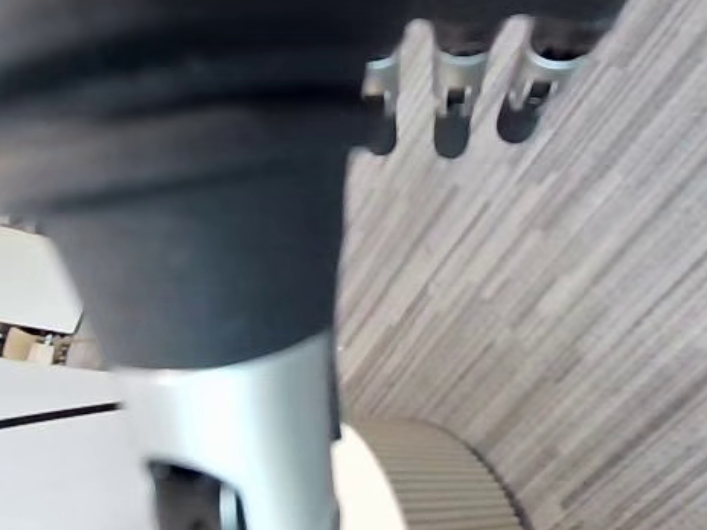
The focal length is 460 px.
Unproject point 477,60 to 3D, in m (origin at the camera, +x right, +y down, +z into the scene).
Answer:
(0.036, -0.059, 0.129)

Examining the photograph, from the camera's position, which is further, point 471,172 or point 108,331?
point 471,172

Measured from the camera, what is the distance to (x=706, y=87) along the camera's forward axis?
23.82 inches

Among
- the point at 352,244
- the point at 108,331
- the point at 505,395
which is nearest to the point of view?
the point at 108,331

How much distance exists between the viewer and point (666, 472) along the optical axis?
1.749 ft

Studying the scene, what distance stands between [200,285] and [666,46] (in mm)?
857

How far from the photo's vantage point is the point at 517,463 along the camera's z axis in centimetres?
70.5

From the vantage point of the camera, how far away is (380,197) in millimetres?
1235

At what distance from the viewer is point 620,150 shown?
0.69 m

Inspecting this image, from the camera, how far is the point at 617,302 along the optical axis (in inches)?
24.99

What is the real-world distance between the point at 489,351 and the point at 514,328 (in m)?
0.06

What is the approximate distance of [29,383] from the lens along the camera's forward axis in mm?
1203

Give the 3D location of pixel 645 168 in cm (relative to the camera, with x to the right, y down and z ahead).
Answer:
(42.8, -14.2, 64.8)

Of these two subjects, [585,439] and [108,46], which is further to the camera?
[585,439]

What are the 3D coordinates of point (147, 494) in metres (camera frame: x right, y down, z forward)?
(-0.483, 0.538, 1.113)

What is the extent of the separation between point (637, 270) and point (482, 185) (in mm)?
368

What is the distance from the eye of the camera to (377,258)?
3.864ft

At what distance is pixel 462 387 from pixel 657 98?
1.856 ft

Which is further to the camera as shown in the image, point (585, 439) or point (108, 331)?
point (585, 439)

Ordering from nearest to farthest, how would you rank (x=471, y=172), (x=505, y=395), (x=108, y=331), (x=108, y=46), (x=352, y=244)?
(x=108, y=46), (x=108, y=331), (x=505, y=395), (x=471, y=172), (x=352, y=244)

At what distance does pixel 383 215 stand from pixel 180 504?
1.15 meters

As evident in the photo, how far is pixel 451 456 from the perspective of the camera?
746 millimetres

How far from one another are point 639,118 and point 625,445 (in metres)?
0.48
